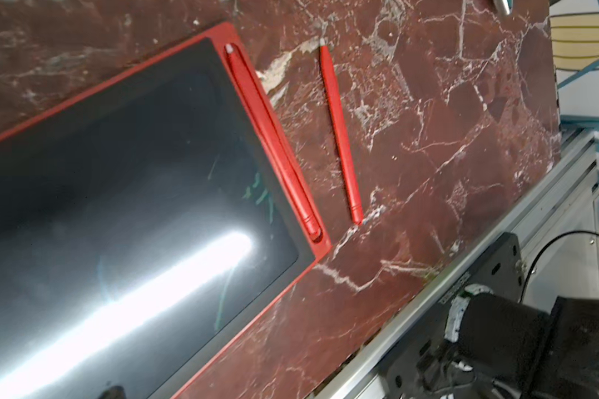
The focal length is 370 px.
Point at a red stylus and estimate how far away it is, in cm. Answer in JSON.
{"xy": [323, 51], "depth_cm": 23.2}
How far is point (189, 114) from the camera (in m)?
0.189
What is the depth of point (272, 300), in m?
0.228
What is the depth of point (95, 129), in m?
0.166
